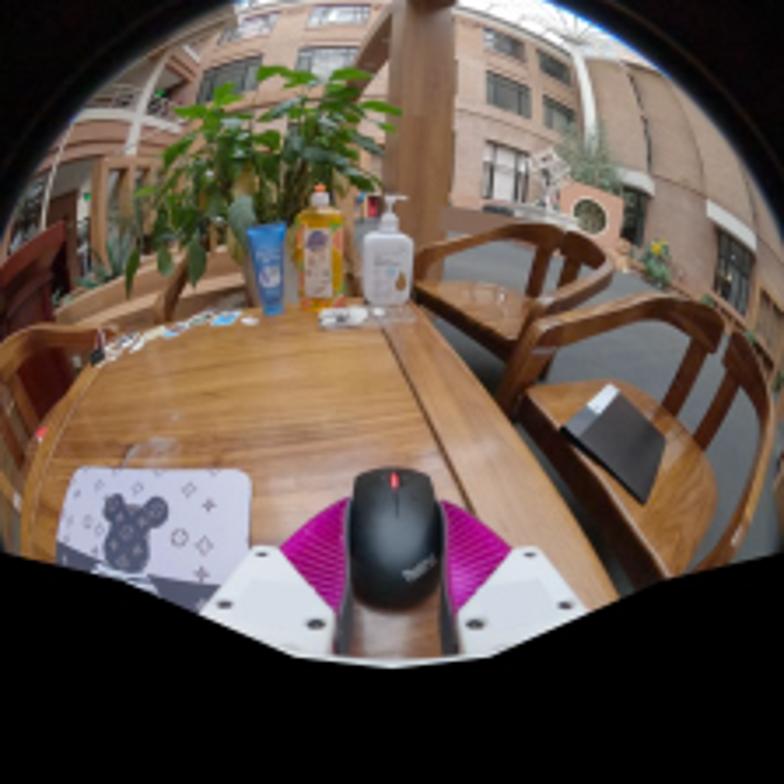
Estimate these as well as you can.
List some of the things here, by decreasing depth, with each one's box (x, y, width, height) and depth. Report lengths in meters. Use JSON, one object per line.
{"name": "wooden chair", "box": [413, 224, 203, 136], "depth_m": 0.972}
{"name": "black notebook", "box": [560, 385, 105, 119], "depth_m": 0.516}
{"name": "white pump bottle", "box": [364, 196, 49, 112], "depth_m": 0.481}
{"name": "blue tube", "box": [248, 220, 39, 95], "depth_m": 0.432}
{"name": "yellow dish soap bottle", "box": [294, 186, 52, 126], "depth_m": 0.431}

